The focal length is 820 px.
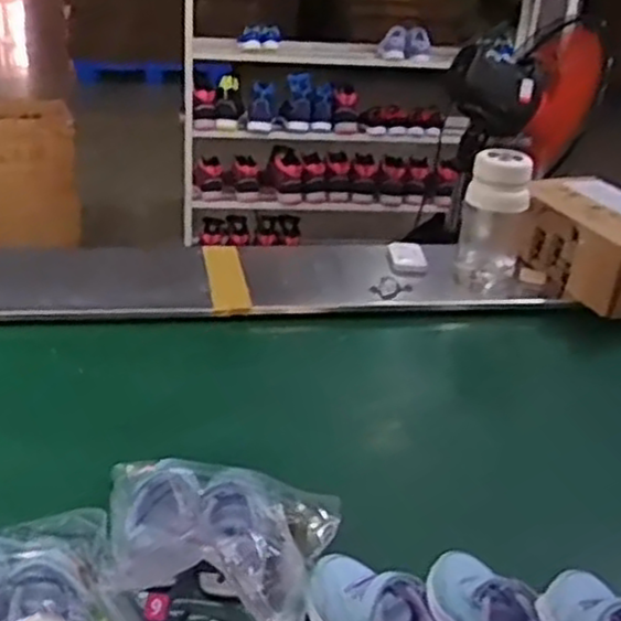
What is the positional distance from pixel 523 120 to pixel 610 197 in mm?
529

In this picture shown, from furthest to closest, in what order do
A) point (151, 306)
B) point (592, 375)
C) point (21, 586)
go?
point (592, 375), point (151, 306), point (21, 586)

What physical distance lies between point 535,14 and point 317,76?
0.83 meters

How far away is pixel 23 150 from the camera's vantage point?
2557 millimetres

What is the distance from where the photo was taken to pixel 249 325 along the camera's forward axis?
1.24 meters

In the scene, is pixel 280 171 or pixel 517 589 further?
pixel 280 171

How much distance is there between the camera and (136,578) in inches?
26.57

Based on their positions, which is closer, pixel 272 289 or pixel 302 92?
pixel 272 289

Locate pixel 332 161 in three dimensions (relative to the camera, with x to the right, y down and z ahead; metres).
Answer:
(0.068, -0.466, 2.571)

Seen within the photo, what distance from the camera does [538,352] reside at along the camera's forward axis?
1369 mm

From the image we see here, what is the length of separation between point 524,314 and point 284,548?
74.7 cm

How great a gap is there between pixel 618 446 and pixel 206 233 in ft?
5.08

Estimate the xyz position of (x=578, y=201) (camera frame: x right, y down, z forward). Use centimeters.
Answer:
(46.3, -18.9, 144.8)

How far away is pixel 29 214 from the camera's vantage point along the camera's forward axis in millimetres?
2693

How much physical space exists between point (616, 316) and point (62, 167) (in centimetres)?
186.1

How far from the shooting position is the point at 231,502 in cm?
77.3

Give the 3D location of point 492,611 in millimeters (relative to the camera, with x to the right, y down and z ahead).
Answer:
(156, 259, 715)

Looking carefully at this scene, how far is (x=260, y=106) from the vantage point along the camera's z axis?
2.42 meters

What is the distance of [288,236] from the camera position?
2.69 metres

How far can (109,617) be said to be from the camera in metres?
0.66

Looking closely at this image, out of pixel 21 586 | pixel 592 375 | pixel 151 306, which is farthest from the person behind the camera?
pixel 592 375

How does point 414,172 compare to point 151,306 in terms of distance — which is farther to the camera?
point 414,172

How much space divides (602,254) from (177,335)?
663mm
